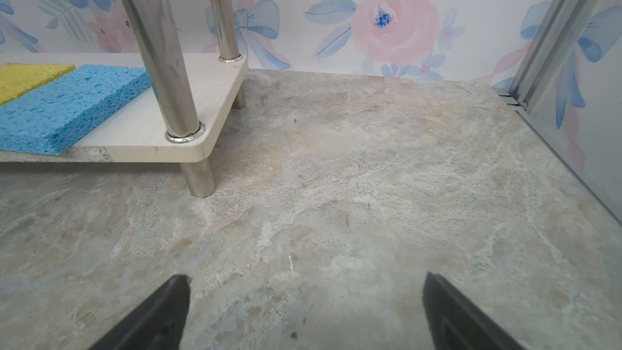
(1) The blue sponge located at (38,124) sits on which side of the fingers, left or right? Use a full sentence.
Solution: To center on the blue sponge located at (38,124), the arm must translate left.
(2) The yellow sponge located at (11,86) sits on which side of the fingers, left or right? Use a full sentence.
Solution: To center on the yellow sponge located at (11,86), the arm must translate left.
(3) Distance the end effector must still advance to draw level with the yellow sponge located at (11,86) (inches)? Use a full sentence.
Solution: Depth-wise, along the approach, the yellow sponge located at (11,86) lies in front of the fingers by 6.9 inches.
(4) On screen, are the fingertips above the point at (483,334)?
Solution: Yes.
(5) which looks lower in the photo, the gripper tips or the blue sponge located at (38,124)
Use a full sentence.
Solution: In the photo, the gripper tips appear lower than the blue sponge located at (38,124).
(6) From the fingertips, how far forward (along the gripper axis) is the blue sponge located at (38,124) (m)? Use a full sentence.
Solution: Measured along the approach axis, the fingertips are short of the blue sponge located at (38,124) by 0.115 metres.
